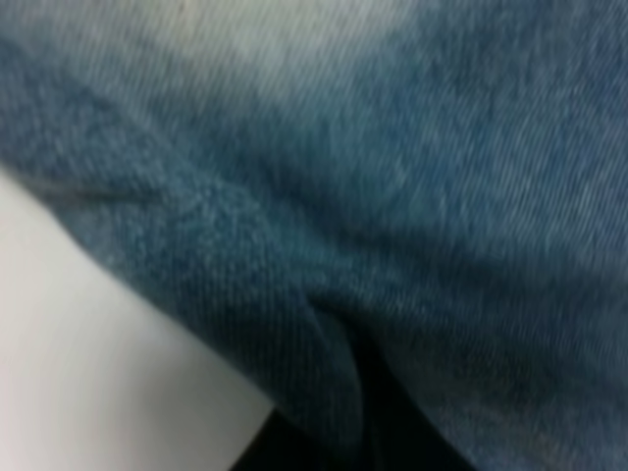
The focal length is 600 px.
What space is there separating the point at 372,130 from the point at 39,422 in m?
0.084

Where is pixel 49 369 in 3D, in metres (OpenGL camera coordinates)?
(-0.050, -0.025, -0.113)

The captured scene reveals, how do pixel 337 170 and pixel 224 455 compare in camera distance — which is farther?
pixel 224 455

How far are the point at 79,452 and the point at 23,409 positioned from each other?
14 mm

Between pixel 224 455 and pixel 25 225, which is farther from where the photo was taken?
pixel 224 455

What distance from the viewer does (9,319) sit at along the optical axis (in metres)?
0.108

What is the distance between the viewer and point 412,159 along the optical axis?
0.107 metres

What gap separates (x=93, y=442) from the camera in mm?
120

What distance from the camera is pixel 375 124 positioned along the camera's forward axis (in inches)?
4.13

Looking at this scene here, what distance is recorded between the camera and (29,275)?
10.6cm

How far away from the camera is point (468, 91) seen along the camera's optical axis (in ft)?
0.350

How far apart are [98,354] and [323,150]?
2.25 inches

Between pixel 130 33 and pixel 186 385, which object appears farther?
pixel 186 385

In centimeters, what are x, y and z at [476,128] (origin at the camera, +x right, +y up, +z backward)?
(2.9, 2.0, -10.8)

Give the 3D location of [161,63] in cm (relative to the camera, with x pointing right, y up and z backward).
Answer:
(-2.5, 2.8, -9.8)

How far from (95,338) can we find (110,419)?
1.8 cm

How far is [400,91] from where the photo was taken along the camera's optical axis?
0.343ft

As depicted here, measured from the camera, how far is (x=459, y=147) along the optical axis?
10.8 centimetres

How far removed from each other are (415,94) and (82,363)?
79 mm

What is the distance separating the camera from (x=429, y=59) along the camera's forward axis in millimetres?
104
